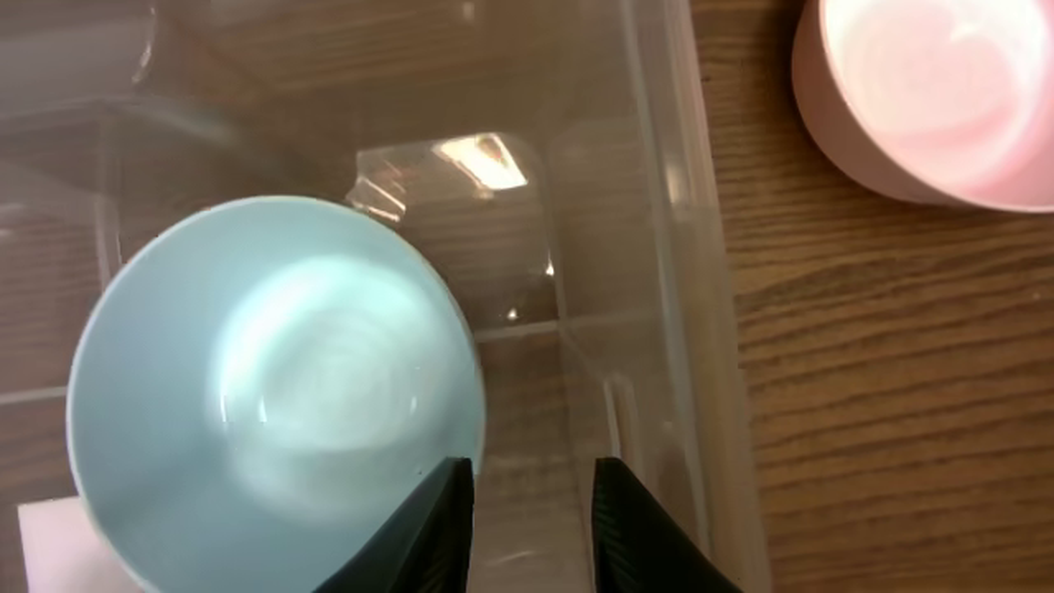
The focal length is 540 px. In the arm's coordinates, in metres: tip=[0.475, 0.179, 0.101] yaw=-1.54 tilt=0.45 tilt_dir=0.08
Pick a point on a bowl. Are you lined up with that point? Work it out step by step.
Bowl: pixel (270, 387)
Where the gripper would land: (530, 394)
Error right in the picture ≈ -0.086 m
Error up in the picture ≈ 0.006 m
Picture right, in the arm's axes = (cos(yaw), sin(yaw)) = (cos(-1.54), sin(-1.54)) = (0.031, -1.000)
Picture up, in the arm's axes = (-sin(yaw), cos(yaw)) = (1.000, 0.031)
Move = error right * picture right + error up * picture up = -0.086 * (0.031, -1.000) + 0.006 * (1.000, 0.031) = (0.003, 0.086) m
Goal = tip + move = (0.475, 0.179) + (0.003, 0.086) = (0.478, 0.265) m
Length of the move = sqrt(0.003^2 + 0.086^2) = 0.086 m
Lined up (within 0.02 m)? 0.086 >= 0.02, so no
